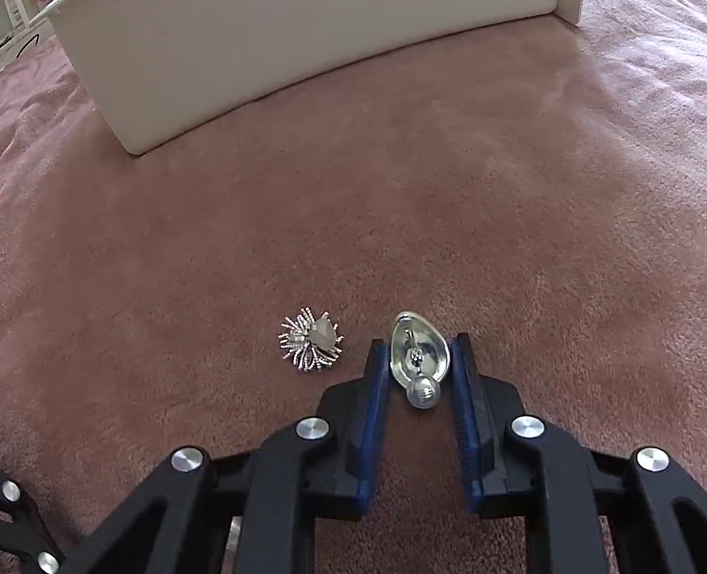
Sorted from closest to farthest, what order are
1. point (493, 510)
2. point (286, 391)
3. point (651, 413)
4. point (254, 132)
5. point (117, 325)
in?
point (493, 510) → point (651, 413) → point (286, 391) → point (117, 325) → point (254, 132)

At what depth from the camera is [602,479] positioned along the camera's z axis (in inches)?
2.56

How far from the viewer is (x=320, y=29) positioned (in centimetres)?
17.5

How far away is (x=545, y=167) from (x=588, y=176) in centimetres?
1.8

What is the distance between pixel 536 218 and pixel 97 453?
183 mm

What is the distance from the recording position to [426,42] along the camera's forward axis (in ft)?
0.658

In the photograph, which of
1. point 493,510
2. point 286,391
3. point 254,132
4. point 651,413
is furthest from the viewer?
point 254,132

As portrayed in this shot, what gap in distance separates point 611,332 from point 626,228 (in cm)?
4.1

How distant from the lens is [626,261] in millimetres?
113

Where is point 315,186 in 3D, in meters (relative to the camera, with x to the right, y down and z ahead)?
(-0.016, -0.039, 0.157)

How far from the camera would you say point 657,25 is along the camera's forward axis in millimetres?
192

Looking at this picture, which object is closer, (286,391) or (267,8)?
(286,391)

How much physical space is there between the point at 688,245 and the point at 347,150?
139mm

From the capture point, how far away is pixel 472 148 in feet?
0.492

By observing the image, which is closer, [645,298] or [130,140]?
[645,298]

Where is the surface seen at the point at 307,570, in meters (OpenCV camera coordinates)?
(-0.010, 0.047, 0.056)

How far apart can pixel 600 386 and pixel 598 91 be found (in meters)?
0.146

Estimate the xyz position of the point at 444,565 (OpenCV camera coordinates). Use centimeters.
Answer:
(2.1, 7.7, 9.1)

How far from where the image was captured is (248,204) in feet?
0.524

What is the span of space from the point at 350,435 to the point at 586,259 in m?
0.092

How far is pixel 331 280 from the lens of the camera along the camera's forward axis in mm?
136

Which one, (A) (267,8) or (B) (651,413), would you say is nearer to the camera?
(B) (651,413)

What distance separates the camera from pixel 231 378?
12.9cm
